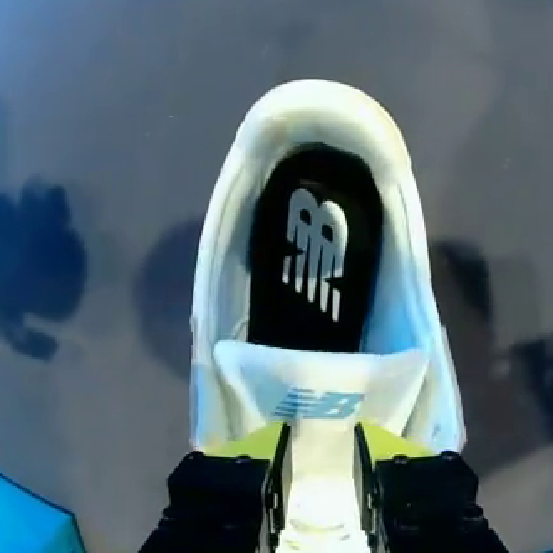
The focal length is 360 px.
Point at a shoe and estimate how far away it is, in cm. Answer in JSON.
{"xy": [317, 329], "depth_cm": 17.0}
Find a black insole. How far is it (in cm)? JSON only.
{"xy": [317, 223], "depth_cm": 16.3}
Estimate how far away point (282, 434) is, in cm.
9.6
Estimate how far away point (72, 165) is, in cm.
19.8
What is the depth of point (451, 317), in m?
0.21
